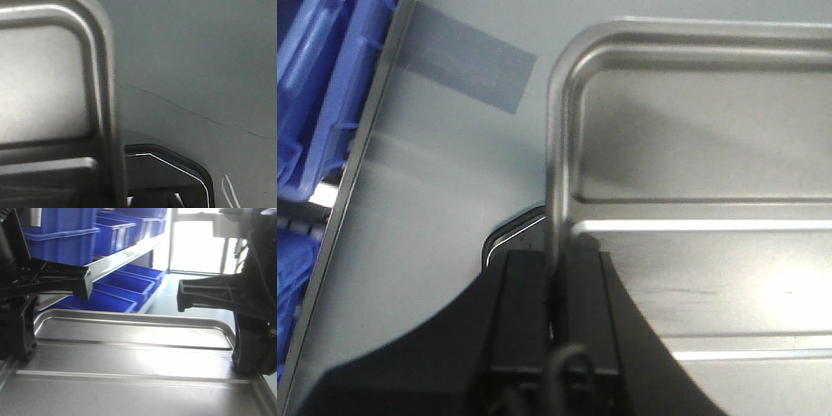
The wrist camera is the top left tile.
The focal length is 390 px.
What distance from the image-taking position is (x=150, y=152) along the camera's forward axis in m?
0.89

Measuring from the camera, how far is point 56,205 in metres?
0.12

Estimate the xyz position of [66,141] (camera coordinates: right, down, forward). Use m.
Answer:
(-0.021, 0.011, 0.111)

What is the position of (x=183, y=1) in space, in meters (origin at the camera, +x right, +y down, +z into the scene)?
(0.109, -0.253, 0.978)

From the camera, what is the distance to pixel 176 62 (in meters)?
0.99

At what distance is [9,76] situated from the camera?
0.12m

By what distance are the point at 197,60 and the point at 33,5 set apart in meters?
0.89

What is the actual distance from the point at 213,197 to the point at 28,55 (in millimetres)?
825

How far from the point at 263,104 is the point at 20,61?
0.92 m

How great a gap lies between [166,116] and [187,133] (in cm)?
6.7

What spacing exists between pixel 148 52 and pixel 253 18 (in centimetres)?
26.3

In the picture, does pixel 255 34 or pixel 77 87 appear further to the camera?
pixel 255 34

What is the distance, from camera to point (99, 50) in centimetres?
11.4

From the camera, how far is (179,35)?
984 mm

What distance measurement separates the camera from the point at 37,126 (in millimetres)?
110

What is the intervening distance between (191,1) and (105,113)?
0.91m

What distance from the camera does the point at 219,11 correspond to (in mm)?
968

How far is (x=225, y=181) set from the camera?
1.00 m

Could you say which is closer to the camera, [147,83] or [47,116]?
[47,116]

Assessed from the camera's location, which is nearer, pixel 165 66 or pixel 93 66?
pixel 93 66

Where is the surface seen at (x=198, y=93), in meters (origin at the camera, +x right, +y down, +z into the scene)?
(0.150, -0.026, 0.982)
